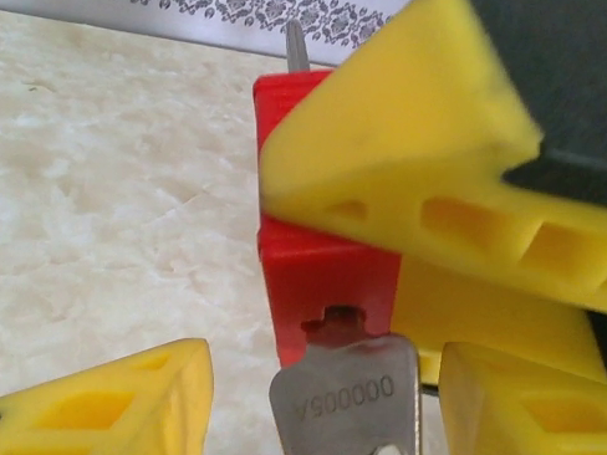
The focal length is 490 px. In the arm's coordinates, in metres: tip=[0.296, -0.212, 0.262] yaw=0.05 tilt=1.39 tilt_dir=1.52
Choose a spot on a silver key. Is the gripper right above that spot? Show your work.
Silver key: pixel (342, 394)
Spot straight below the gripper: (326, 365)
Error right in the image ≈ -0.006 m (measured parallel to the ground, though from here the point appears right of the landing spot)
Error up in the image ≈ -0.015 m
Image right, in the arm's axes = (cos(yaw), sin(yaw)) = (cos(0.05), sin(0.05)) = (0.999, 0.050)
Image up, in the arm's axes = (-sin(yaw), cos(yaw)) = (-0.050, 0.999)
Move = error right * image right + error up * image up = -0.006 * (0.999, 0.050) + (-0.015) * (-0.050, 0.999) = (-0.005, -0.015) m
Goal = tip + move = (0.296, -0.212) + (-0.005, -0.015) = (0.291, -0.227) m
Distance to move = sqrt((-0.005)^2 + (-0.015)^2) = 0.016 m
Lined up (within 0.02 m)? 0.016 < 0.02, so yes
